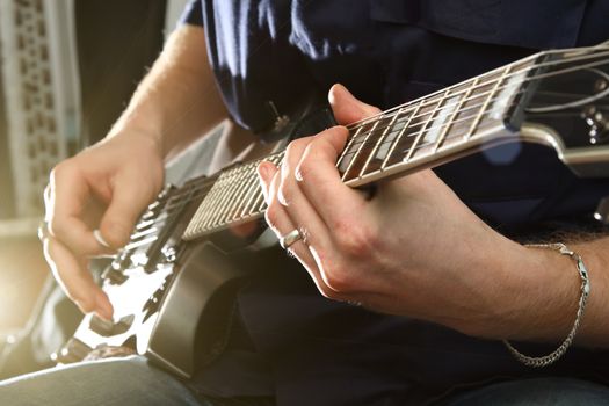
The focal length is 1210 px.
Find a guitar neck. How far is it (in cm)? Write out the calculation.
Position in the image: (384, 144)
Endpoints: (186, 231), (534, 60)
Span in pixels = √((534 − 186)² + (231 − 60)²) = 388 px
Physical span ≈ 36.0 cm
Depth = focal length × physical span / span in pixels = 1210 × 36.0 / 388 = 112.3 cm
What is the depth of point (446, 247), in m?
1.15
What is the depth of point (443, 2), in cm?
132.6
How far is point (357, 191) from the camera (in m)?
1.14
